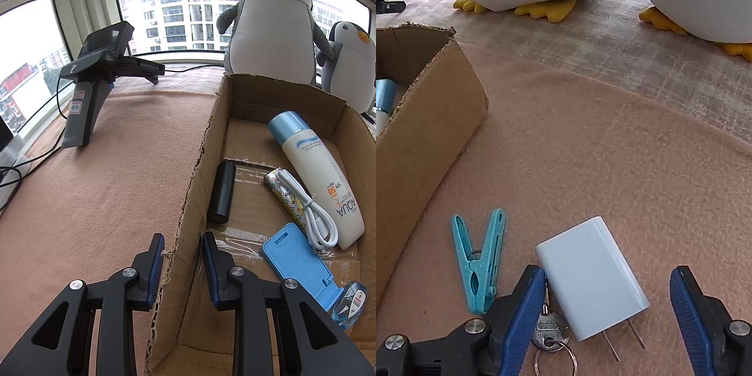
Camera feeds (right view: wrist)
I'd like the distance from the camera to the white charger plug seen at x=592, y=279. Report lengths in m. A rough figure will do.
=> 0.12 meters
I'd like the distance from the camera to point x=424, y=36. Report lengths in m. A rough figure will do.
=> 0.15 meters
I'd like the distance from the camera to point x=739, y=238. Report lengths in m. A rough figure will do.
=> 0.13 meters
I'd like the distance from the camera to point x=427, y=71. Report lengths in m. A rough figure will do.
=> 0.12 meters
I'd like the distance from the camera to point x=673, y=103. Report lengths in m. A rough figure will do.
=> 0.17 meters
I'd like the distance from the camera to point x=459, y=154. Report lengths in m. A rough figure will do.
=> 0.18 meters
